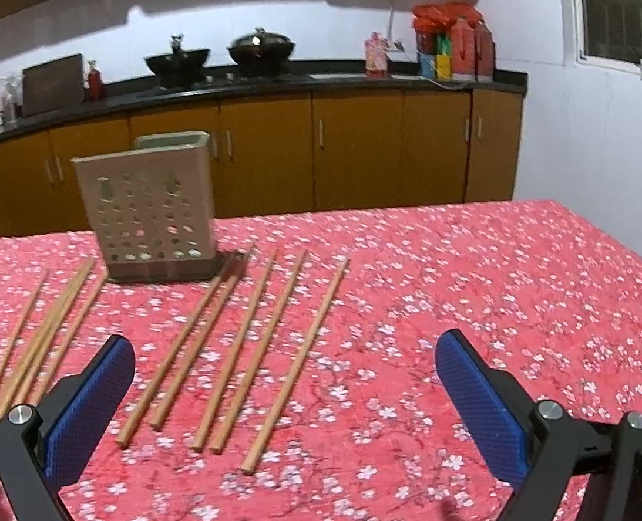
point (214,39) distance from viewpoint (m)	1.607
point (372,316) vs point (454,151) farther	point (454,151)
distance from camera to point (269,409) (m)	0.230
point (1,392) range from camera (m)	0.200
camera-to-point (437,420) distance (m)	0.219
